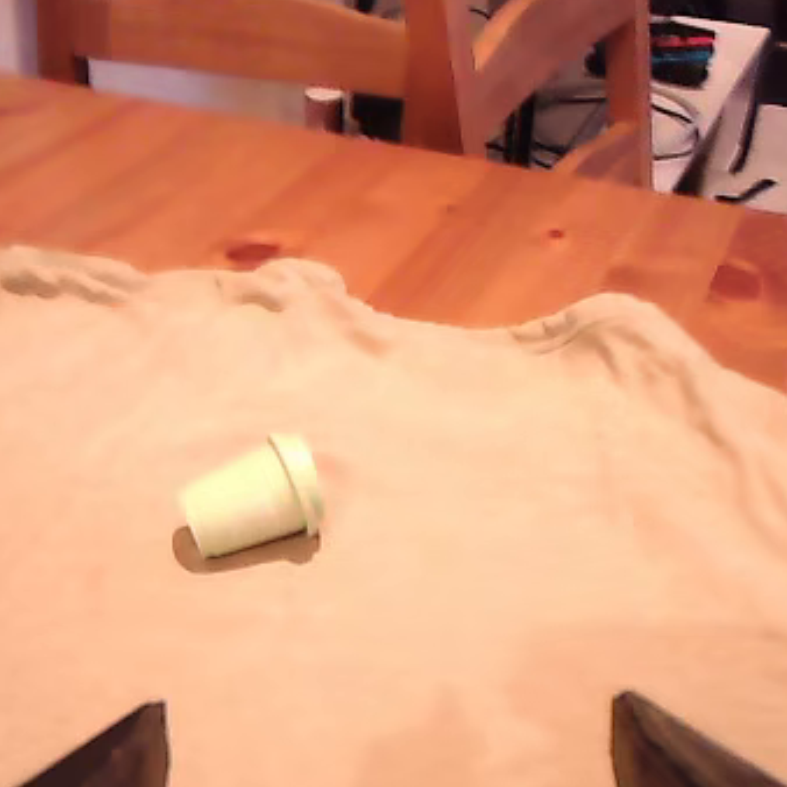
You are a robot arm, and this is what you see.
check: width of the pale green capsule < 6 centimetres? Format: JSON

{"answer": true}

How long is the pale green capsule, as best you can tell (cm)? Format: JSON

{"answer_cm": 4.3}

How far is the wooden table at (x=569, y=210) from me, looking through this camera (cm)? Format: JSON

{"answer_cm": 54.3}

